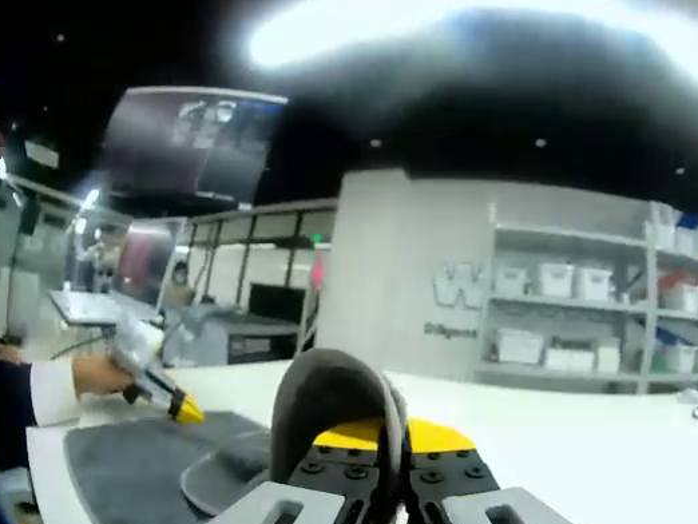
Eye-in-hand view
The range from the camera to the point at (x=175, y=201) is 64.3 cm.
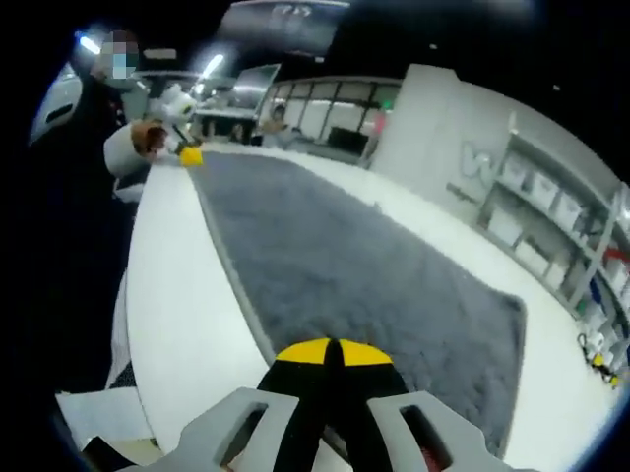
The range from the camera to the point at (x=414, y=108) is 225.2 cm.
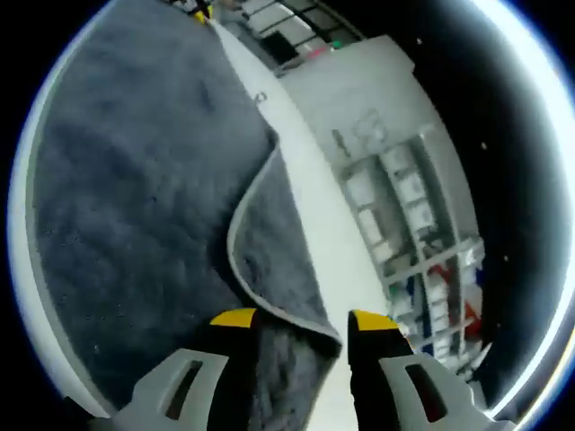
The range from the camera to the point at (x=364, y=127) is 232.8 cm.
